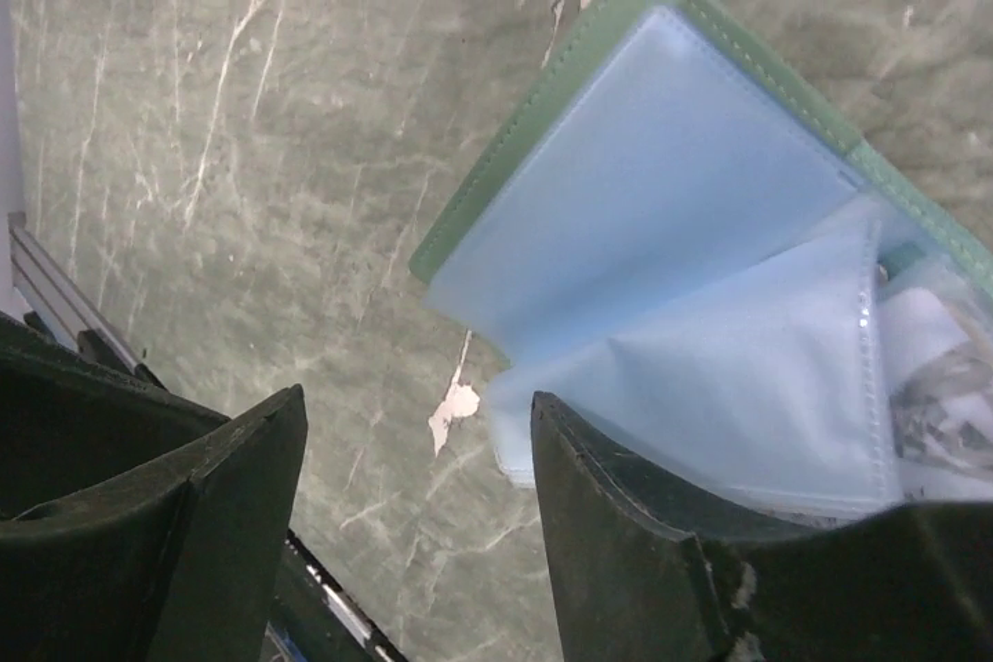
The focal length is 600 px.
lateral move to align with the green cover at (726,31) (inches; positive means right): +2.7
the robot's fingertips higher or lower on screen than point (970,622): higher
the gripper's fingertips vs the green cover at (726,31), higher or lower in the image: lower
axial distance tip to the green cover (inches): 2.0
